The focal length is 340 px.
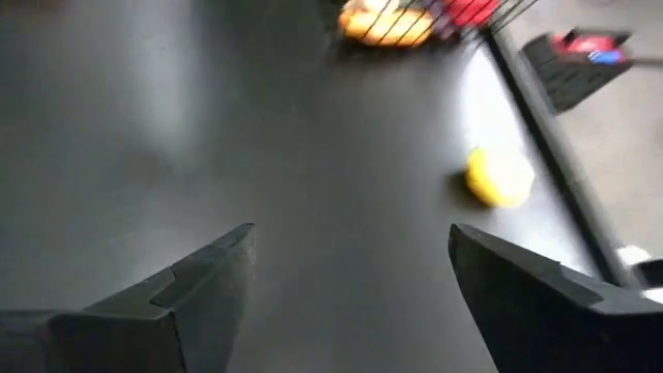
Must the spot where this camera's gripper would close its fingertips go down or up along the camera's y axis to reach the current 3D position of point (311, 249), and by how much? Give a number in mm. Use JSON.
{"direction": "down", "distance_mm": 38}

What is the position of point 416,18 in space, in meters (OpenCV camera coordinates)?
(0.106, -0.206, 0.414)

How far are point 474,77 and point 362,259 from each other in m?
0.305

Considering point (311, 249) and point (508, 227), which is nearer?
point (311, 249)

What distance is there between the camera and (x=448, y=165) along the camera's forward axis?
0.381m

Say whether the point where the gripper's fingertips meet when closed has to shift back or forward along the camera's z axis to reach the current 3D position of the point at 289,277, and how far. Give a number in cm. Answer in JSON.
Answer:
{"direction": "forward", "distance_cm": 17.8}

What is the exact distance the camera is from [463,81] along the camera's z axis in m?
0.444

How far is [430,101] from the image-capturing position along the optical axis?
413 mm

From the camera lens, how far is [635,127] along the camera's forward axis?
1928 mm

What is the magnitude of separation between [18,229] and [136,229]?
80mm

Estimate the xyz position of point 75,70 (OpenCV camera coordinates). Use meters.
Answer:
(-0.236, -0.106, 0.310)

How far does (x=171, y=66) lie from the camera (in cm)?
33.8

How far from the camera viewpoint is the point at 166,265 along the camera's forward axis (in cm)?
26.6

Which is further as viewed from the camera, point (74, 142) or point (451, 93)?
point (451, 93)

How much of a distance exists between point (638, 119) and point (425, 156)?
92.99 inches

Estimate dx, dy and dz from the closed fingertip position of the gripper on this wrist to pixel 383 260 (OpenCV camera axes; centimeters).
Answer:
(3.9, 5.1, 20.7)

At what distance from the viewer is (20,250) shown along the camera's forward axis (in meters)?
0.245

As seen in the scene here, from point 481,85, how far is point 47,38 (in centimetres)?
48.6

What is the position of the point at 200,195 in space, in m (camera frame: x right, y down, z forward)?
(-0.113, 0.008, 0.295)

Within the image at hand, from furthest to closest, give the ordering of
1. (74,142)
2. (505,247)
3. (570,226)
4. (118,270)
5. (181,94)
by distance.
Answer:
1. (570,226)
2. (181,94)
3. (74,142)
4. (118,270)
5. (505,247)

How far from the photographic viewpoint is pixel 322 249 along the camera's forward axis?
11.99 inches

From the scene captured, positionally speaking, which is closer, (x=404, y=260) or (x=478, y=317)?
(x=478, y=317)

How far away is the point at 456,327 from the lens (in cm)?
30.9

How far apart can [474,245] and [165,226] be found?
0.256 meters

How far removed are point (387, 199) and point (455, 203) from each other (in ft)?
0.258

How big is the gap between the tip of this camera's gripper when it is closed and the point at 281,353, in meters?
0.197

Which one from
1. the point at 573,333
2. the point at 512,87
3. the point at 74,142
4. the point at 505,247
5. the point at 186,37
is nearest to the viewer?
the point at 573,333
